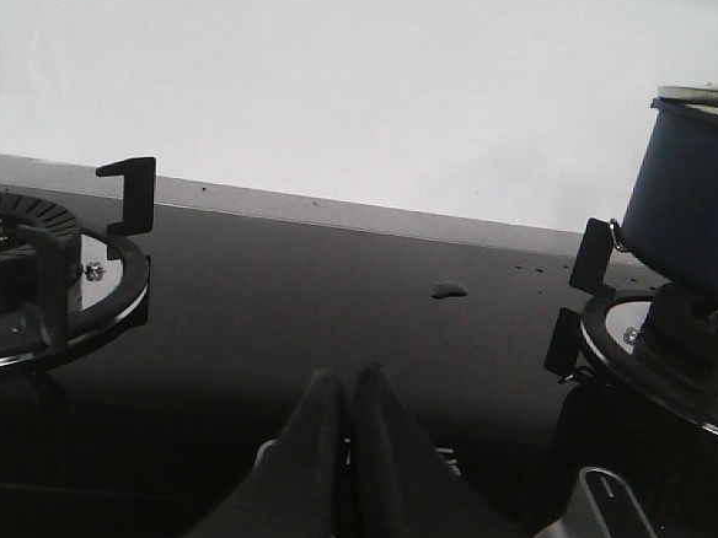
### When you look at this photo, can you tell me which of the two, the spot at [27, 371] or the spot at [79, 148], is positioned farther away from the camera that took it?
the spot at [79, 148]

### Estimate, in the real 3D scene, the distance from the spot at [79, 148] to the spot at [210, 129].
11.9 centimetres

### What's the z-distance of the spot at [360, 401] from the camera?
9.9 centimetres

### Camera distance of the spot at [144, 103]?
53.1 centimetres

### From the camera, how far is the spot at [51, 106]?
52.7 centimetres

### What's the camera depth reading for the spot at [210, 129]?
54.5 centimetres

